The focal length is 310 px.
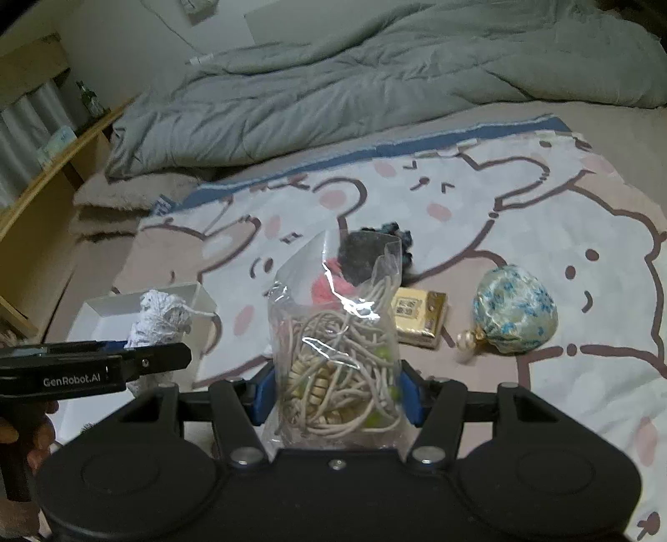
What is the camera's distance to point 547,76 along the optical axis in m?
0.489

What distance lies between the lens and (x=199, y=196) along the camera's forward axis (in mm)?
609

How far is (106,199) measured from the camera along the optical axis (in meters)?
0.632

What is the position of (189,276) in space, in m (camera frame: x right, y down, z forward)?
(-0.261, -0.024, 0.494)

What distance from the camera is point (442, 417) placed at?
71 millimetres

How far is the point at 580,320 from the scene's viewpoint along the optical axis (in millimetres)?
243

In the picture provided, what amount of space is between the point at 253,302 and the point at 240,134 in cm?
47.3

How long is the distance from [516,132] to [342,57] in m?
0.581

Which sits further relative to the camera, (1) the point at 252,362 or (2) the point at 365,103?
(2) the point at 365,103

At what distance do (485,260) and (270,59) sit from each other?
88.7 cm

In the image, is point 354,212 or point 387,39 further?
point 387,39

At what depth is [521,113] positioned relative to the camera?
0.524m

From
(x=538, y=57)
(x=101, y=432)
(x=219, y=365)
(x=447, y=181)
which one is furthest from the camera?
(x=538, y=57)

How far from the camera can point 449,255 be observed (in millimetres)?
356

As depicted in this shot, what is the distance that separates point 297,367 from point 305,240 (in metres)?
0.340

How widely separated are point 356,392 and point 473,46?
83.0 cm

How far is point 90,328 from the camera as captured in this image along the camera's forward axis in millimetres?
457

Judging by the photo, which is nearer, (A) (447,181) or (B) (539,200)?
(B) (539,200)

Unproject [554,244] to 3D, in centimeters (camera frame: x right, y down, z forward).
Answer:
(25.6, -5.4, 30.6)

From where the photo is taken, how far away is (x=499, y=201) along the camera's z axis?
1.239 feet

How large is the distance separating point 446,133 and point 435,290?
38.3cm

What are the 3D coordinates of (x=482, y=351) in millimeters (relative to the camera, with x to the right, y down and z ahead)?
(134, 58, 267)

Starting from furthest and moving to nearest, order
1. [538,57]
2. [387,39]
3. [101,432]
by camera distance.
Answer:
[387,39]
[538,57]
[101,432]
